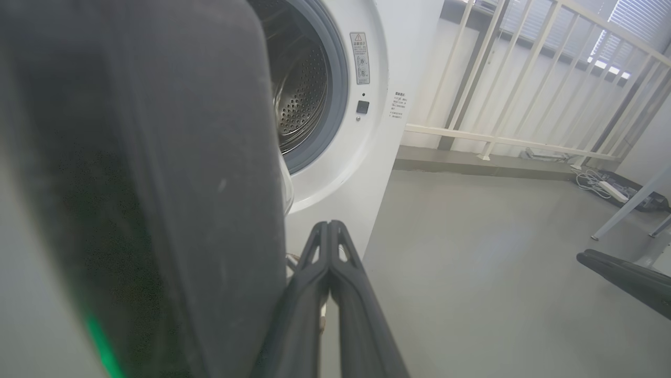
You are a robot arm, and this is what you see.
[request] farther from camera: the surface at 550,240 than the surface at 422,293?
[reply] yes
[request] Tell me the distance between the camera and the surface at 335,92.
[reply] approximately 46 centimetres
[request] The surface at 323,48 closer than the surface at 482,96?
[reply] yes
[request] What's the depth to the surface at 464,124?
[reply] approximately 139 centimetres
